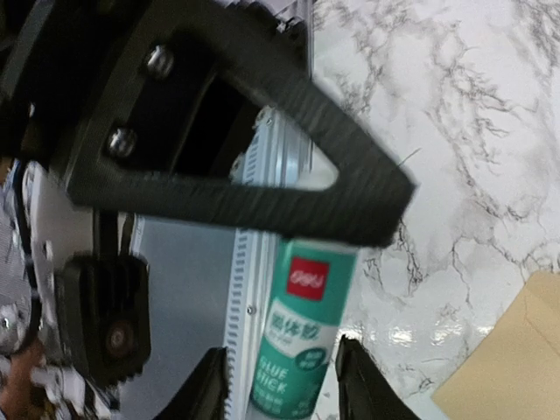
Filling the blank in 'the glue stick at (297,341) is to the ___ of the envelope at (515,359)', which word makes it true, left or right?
Left.
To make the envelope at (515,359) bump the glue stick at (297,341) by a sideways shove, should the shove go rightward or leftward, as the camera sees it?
Leftward.
